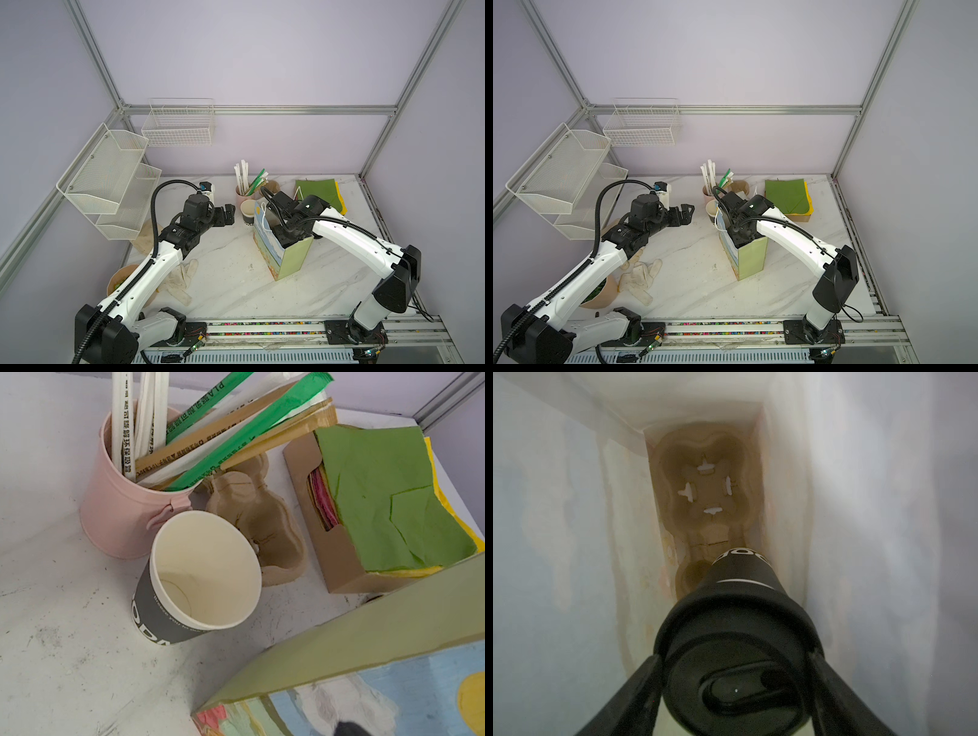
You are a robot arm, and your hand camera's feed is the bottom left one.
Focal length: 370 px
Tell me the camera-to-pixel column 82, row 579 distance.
33.0 cm
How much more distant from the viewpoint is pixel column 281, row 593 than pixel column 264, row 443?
17.6 cm
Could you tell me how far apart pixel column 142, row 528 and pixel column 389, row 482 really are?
38.0 cm
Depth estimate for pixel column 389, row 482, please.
56.4 cm
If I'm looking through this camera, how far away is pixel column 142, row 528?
31.6 cm
